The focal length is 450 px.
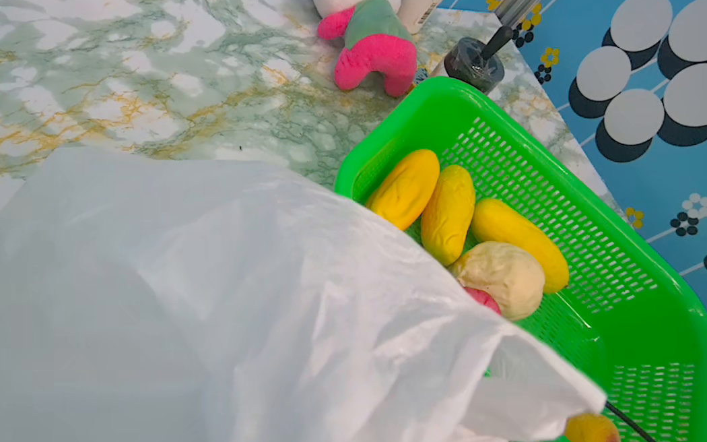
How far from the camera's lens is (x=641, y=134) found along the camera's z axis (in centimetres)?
75.1

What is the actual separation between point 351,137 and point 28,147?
32.9 cm

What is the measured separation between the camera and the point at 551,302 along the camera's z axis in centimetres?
56.1

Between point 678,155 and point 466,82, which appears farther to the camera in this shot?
point 678,155

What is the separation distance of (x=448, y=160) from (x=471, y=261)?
135 mm

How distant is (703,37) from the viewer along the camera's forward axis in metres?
0.682

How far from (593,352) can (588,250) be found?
0.108 meters

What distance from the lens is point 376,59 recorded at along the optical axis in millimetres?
525

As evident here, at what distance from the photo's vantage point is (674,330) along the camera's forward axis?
1.705 feet

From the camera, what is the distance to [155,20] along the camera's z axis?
0.459 metres

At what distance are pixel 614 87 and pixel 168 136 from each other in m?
0.680

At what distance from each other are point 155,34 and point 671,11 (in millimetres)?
693

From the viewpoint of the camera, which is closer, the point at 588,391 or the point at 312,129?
the point at 588,391

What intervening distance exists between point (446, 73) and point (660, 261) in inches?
11.00

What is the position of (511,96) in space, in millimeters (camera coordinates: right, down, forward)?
(226, -174, 723)

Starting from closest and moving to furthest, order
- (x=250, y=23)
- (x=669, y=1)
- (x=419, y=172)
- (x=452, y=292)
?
(x=452, y=292), (x=419, y=172), (x=250, y=23), (x=669, y=1)

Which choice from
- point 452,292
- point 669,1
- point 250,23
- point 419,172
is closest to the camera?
point 452,292

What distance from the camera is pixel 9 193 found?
12.29 inches

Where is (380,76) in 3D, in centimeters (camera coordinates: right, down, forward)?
(3.0, -17.6, 59.8)

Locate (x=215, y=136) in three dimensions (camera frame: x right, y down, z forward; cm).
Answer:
(-13.9, -8.0, 43.4)

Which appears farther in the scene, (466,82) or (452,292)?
(466,82)

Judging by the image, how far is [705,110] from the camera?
692 millimetres

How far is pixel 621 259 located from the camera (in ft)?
1.745
